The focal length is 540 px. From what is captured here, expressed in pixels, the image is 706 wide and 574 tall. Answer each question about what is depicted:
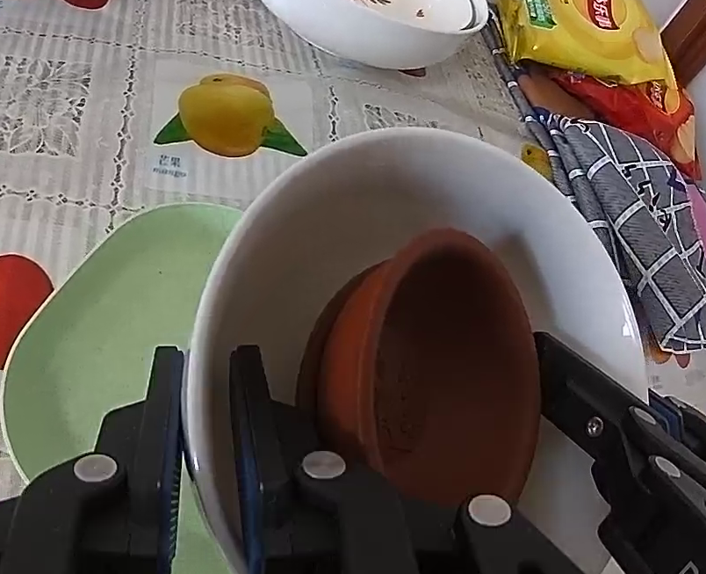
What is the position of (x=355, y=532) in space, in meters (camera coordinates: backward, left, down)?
(-0.070, -0.002, 0.034)

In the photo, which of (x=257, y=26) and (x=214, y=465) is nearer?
(x=214, y=465)

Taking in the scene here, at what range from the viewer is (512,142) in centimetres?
41.0

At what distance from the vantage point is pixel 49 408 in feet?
0.55

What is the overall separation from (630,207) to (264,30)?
0.29 metres

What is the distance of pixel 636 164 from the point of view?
419mm

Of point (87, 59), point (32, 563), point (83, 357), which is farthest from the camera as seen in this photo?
point (87, 59)

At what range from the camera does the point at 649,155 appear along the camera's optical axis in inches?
17.04

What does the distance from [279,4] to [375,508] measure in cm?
31.6

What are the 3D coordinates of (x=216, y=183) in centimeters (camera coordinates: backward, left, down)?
(-26.8, 7.0, -5.3)

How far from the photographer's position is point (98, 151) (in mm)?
241

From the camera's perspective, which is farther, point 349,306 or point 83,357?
point 83,357

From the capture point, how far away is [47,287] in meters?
0.20

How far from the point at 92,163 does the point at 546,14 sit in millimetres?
410

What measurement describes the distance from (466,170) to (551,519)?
0.320 ft

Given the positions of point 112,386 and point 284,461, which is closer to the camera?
point 284,461

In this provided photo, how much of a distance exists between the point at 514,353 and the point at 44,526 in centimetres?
11.7

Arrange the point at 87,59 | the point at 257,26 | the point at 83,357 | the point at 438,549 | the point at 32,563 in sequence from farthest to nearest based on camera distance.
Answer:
the point at 257,26, the point at 87,59, the point at 83,357, the point at 438,549, the point at 32,563

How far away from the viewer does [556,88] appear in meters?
0.48

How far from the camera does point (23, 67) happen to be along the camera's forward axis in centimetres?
24.0

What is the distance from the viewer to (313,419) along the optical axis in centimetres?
10.5

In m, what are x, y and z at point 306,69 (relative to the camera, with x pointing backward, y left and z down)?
(-0.341, 0.026, -0.144)

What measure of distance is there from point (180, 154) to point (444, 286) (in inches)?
7.18
